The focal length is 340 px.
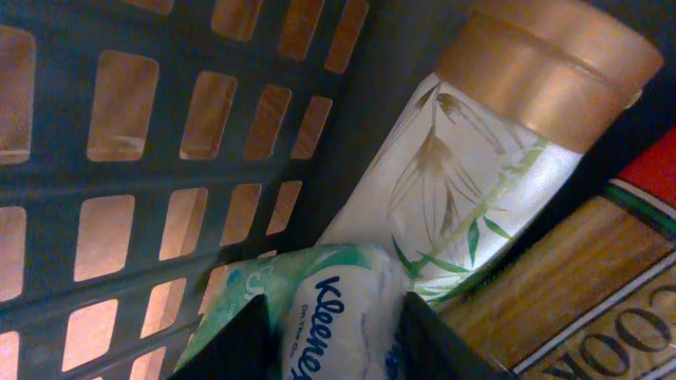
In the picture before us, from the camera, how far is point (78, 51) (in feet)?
0.219

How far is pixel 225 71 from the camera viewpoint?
0.093 meters

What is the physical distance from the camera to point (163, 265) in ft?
0.360

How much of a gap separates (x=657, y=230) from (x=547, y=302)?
2.8cm

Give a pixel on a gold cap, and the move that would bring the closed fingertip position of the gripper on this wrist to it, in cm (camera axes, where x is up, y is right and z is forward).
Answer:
(551, 70), offset (6.0, 4.7, -2.2)

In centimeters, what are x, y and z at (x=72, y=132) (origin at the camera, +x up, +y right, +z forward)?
(1.2, -5.7, 7.2)

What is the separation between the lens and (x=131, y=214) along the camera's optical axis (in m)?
0.093

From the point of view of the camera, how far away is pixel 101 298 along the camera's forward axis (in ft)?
0.322

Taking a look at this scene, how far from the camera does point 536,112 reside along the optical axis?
0.077 metres

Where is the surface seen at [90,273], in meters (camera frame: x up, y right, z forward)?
(-0.022, -0.067, 0.091)

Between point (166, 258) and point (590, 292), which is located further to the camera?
point (166, 258)

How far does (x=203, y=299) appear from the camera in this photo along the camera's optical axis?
13.3cm

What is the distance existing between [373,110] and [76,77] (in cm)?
9.5

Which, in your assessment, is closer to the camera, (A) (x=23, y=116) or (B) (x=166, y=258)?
(A) (x=23, y=116)

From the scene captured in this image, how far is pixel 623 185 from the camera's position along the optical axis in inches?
3.16

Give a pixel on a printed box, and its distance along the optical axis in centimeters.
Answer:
(571, 285), 8.2 centimeters

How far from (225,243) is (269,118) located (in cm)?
4.9

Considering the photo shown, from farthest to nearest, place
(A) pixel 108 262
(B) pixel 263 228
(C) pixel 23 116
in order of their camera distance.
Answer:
(B) pixel 263 228
(A) pixel 108 262
(C) pixel 23 116

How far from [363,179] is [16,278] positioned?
0.291ft

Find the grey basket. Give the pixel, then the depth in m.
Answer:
[158, 116], 0.085 m
